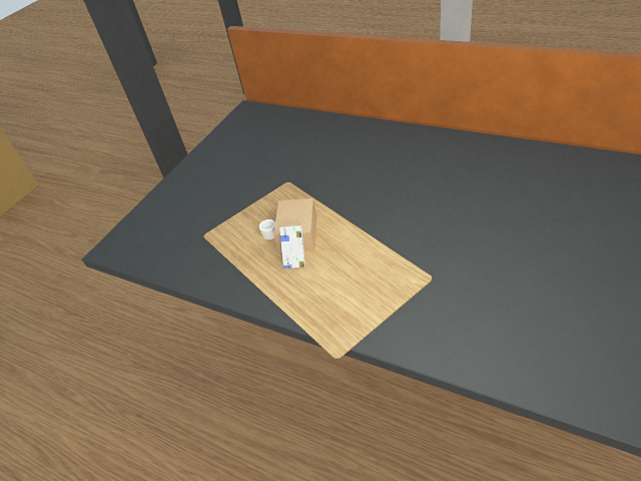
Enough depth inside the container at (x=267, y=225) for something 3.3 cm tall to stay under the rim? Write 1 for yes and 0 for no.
0
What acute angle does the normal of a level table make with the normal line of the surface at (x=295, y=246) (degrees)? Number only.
53
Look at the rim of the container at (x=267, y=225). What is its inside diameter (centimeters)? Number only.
2.6
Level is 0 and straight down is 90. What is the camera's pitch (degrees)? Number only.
44
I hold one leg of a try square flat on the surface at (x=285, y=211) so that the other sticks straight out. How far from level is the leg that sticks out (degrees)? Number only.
90
